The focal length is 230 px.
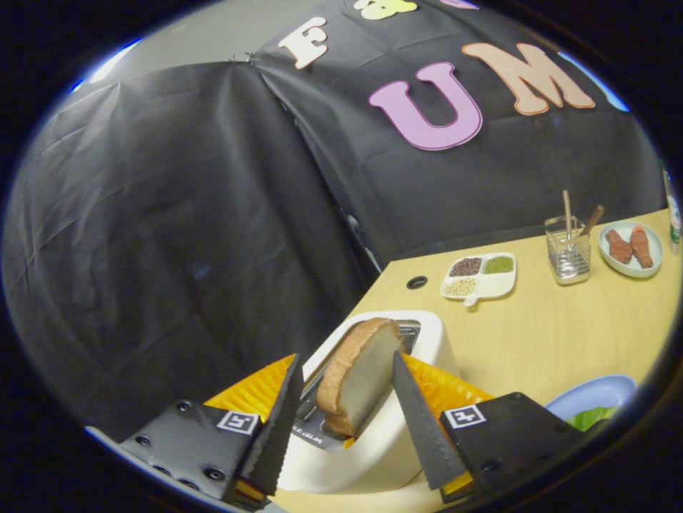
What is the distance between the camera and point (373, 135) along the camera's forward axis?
25.99 inches

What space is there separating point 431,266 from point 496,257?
18.4cm

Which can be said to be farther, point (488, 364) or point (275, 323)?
point (275, 323)

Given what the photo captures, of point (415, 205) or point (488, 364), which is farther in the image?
point (415, 205)

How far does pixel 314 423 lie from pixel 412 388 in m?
0.090

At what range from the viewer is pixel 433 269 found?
0.564 metres

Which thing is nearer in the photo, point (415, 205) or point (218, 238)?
point (218, 238)

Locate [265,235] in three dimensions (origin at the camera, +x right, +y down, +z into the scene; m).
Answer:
(-0.219, -0.070, 0.642)

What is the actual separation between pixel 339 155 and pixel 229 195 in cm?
41.5

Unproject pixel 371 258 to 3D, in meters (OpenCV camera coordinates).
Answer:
(0.117, 0.011, 0.917)

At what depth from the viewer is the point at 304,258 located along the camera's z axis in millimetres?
722

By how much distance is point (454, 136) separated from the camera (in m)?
0.523

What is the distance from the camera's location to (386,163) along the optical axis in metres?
0.695

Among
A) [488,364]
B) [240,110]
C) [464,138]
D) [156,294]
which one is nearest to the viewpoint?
[488,364]

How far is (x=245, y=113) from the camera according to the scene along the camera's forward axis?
0.656 metres

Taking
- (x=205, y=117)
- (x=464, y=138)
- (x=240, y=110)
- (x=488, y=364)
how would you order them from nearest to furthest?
(x=488, y=364) < (x=464, y=138) < (x=205, y=117) < (x=240, y=110)

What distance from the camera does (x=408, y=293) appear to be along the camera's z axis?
52.4cm

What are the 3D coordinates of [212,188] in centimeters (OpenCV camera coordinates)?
(-36.9, -22.5, 56.8)

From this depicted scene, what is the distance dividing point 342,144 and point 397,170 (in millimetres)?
229

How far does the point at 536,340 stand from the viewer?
22.3 cm

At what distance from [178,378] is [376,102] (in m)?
1.064

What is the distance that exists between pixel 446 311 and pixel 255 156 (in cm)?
73.3

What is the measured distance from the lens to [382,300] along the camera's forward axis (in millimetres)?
551
